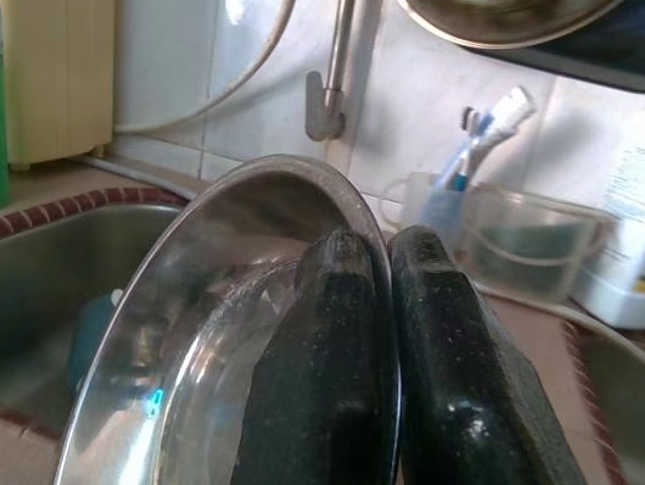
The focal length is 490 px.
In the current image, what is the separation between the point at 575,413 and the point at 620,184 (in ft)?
0.748

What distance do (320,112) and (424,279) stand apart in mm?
432

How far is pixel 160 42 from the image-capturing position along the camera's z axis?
586 mm

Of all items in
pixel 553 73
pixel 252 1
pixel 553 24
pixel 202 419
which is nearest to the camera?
pixel 202 419

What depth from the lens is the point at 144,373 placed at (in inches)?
7.55

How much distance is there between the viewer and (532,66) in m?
0.475

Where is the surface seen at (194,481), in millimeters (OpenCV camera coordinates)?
(-44, 82, 171)

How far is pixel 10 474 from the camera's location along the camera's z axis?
0.202 m

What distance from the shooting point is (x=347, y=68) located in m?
0.532

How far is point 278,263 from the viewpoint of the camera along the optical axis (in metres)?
0.185

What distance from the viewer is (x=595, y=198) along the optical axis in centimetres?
49.8

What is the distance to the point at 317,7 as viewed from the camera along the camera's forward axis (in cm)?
52.2

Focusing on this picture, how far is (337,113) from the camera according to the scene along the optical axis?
52.0 centimetres

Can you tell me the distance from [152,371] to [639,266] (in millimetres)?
403

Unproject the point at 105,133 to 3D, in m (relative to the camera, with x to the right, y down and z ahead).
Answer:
(-0.268, -0.135, 0.602)

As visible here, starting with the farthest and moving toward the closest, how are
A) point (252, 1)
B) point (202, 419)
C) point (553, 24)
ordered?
point (252, 1)
point (553, 24)
point (202, 419)

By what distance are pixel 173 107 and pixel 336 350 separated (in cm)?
60.4

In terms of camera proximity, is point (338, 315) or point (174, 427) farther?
point (174, 427)

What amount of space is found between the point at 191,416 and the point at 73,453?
0.041 m

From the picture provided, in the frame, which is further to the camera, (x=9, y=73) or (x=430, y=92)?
(x=430, y=92)

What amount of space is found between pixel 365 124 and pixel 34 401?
0.418 metres

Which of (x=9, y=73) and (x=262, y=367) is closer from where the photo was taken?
(x=262, y=367)

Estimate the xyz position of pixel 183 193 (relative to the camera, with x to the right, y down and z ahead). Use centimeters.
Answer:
(-15.6, -5.5, 54.8)
